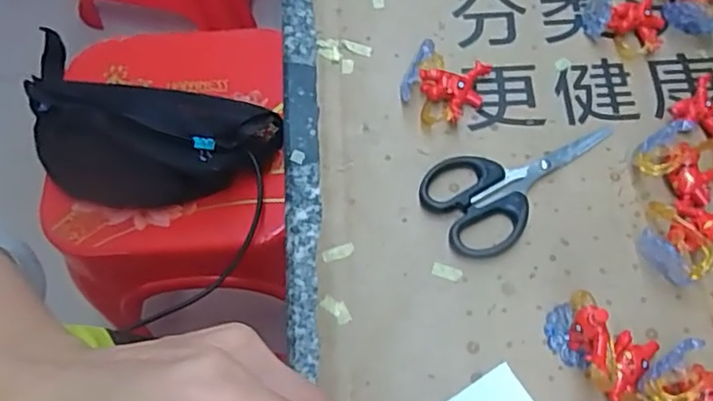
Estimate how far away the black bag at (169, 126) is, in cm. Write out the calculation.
Edge pixels: (24, 82), (262, 168)
Real size parallel to the image plane: about 26.3 cm
Size in the image = sqrt((262 - 24)^2 + (168 - 82)^2) = 253 px
Focal length: about 600 px
Depth = focal length * real size / size in the image = 600 * 26.3 / 253 = 62.4 cm
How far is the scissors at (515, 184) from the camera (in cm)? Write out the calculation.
Edge pixels: (425, 173), (606, 138)
Real size parallel to the image plane: about 11.2 cm
Size in the image = sqrt((606 - 425)^2 + (173 - 138)^2) = 184 px
Depth = focal length * real size / size in the image = 600 * 11.2 / 184 = 36.5 cm
